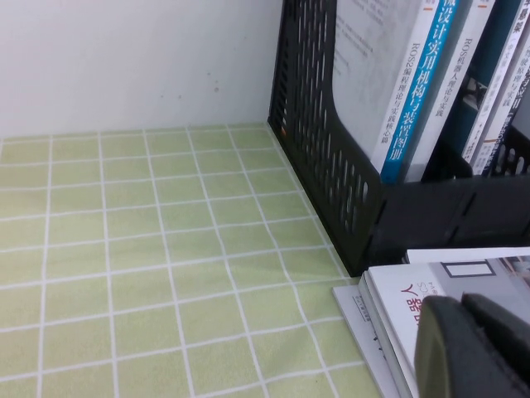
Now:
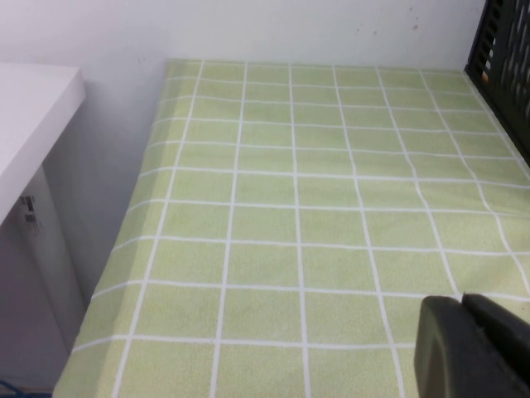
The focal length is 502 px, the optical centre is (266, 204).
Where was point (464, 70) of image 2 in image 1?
[267, 121]
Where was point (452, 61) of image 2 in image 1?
[255, 115]
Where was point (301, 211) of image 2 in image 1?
[115, 317]
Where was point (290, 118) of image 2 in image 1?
[101, 203]
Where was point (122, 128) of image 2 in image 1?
out of view
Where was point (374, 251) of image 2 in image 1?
[188, 350]
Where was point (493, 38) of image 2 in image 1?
[285, 98]
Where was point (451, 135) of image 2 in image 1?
[256, 199]
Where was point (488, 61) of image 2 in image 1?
[284, 118]
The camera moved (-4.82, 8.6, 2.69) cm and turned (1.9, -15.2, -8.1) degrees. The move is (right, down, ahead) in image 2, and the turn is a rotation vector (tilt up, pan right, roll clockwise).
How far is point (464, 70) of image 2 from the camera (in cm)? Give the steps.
In image 1: (267, 121)
Lens distortion: small
Without the rotation = (267, 121) rotated by (-1.9, 15.2, 8.1) degrees = (414, 146)
Shift in y = 146 - 70 = 76 px
Pixels from centre = 146 - 204 = -58 px
Depth = (focal length * move down - pixels from centre * move ahead) / shift = (502 * 8.6 - (-58) * 2.69) / 76 = (4317.2 - (-156.02)) / 76 = 4473.22 / 76 = 58.9 cm
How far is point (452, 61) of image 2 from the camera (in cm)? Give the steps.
In image 1: (255, 115)
Lens distortion: small
Without the rotation = (255, 115) rotated by (-1.9, 15.2, 8.1) degrees = (402, 138)
Shift in y = 138 - 61 = 77 px
Pixels from centre = 138 - 204 = -66 px
Depth = (focal length * move down - pixels from centre * move ahead) / shift = (502 * 8.6 - (-66) * 2.69) / 77 = (4317.2 - (-177.54)) / 77 = 4494.74 / 77 = 58.4 cm
